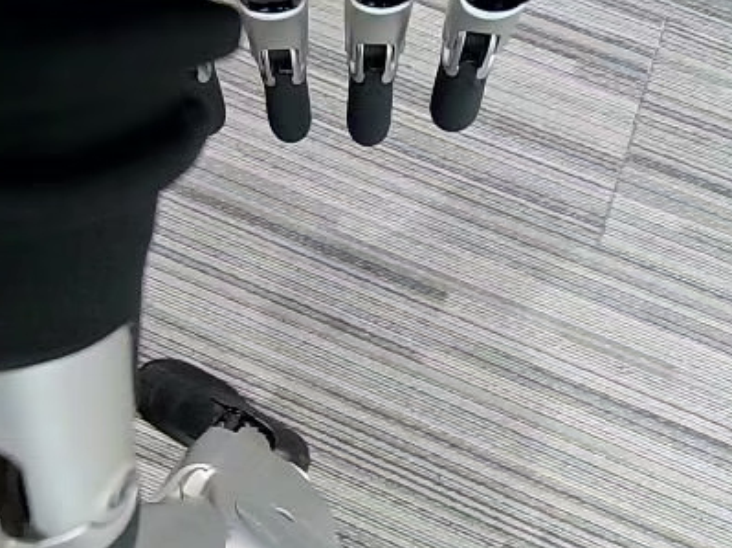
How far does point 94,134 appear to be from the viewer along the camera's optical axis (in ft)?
0.197

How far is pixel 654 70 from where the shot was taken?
2.158ft

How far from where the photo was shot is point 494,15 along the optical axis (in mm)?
136

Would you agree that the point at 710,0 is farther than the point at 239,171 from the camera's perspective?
Yes

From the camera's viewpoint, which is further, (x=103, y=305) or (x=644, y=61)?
(x=644, y=61)

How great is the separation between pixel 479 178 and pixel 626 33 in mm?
250

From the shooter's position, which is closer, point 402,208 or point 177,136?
point 177,136

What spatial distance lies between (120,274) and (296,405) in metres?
0.477

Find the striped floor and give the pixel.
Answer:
(648,279)

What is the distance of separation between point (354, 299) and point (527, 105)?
0.942 ft

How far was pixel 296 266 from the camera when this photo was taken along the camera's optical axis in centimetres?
56.7

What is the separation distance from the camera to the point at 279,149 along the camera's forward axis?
59.5 centimetres

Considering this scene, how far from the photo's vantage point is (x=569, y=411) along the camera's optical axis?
1.836 feet

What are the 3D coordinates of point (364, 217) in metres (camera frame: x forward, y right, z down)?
(0.586, -0.004, -0.059)

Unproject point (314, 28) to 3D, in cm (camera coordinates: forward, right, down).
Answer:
(63.2, -5.9, -27.3)

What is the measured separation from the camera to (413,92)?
0.625 m

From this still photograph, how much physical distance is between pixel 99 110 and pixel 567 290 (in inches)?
22.69

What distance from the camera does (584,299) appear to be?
58.7 cm
